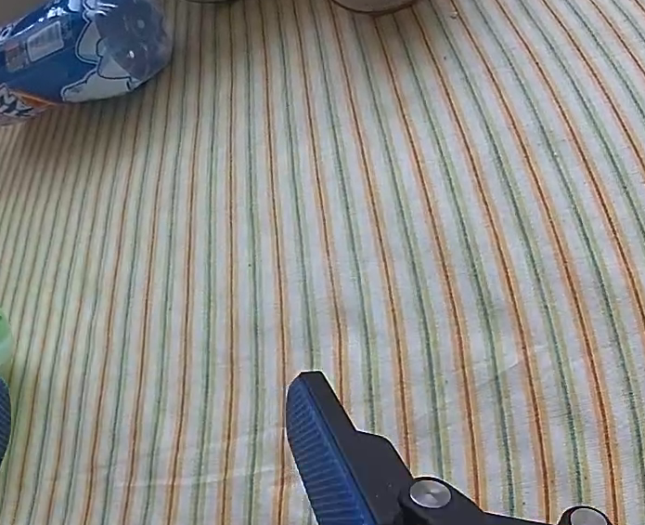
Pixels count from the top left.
Does point 505,29 fall at a range of less than 9.3 centimeters from the camera?
Answer:
Nope.
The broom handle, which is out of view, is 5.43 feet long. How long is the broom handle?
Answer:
5.43 feet
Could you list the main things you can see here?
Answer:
Striped cloth, plastic package, gripper finger, partly visible objects
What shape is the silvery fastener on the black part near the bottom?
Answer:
Round
Give an estimate of the distance between point 194,509 and the striped table at 485,222. Roughly is fine.
Answer:
That's roughly 12 centimeters.
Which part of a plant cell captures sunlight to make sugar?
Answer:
The chloroplast
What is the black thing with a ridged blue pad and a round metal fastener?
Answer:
A gripper finger
Which one's nearer, the striped table at 485,222 or point 513,42?
Answer:
It looks like the striped table at 485,222 is nearer.
